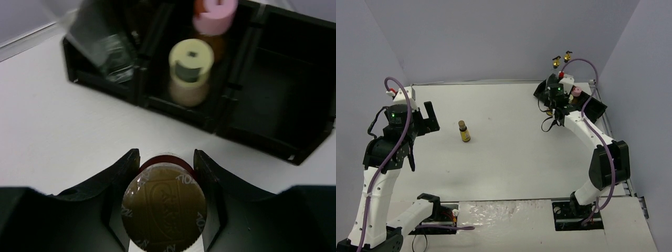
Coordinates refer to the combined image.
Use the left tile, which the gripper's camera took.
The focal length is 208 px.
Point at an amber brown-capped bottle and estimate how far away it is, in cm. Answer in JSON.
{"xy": [163, 208], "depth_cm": 7.5}
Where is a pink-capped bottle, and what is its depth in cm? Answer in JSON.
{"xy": [213, 11], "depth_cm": 23.9}
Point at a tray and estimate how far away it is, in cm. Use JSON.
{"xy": [262, 137], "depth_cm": 27.0}
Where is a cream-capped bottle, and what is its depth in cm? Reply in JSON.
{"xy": [190, 68], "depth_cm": 22.8}
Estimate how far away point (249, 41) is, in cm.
26.2
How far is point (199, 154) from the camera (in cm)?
13.1
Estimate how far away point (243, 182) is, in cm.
8.5
